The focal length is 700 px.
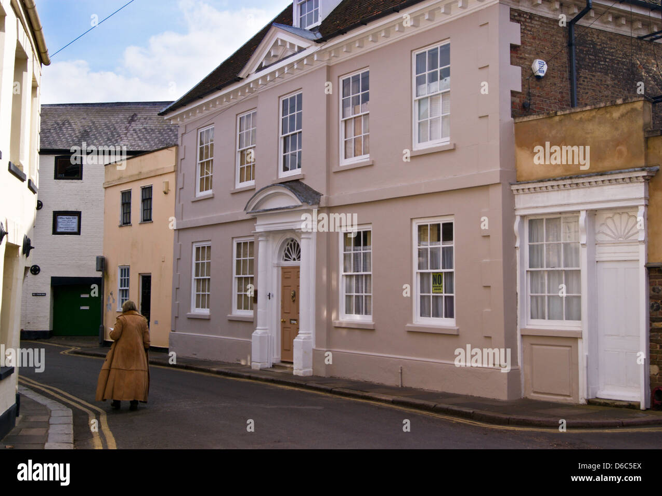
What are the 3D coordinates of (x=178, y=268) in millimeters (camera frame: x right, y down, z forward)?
(-4863, 645, 22363)

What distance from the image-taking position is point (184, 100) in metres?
21.8

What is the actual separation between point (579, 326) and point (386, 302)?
4.12 meters

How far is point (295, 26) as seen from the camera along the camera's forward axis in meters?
18.0

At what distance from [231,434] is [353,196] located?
7.28m

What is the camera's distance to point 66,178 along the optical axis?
3197cm

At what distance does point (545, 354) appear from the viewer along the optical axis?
469 inches

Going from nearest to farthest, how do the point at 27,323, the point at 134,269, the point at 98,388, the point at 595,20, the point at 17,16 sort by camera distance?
the point at 17,16
the point at 98,388
the point at 595,20
the point at 134,269
the point at 27,323

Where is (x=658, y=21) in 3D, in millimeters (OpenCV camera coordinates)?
(6789, -4717, 14619)

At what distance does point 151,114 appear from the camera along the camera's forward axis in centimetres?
3488

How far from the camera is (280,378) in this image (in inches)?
615

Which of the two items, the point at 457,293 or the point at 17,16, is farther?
the point at 457,293

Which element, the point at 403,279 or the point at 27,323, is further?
the point at 27,323

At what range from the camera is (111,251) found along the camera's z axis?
2684 cm

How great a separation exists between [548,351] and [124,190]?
18.7m

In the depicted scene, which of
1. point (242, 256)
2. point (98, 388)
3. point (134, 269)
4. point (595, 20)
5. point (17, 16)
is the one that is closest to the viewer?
point (17, 16)

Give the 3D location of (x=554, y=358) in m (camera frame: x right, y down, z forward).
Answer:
(3.74, 1.85, 11.78)

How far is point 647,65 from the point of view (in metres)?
14.9

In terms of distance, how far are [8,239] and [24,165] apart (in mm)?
1891

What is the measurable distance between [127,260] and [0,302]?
670 inches

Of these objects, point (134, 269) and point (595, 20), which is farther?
point (134, 269)

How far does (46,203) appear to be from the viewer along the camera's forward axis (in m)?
31.9

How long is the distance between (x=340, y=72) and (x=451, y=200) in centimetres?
466
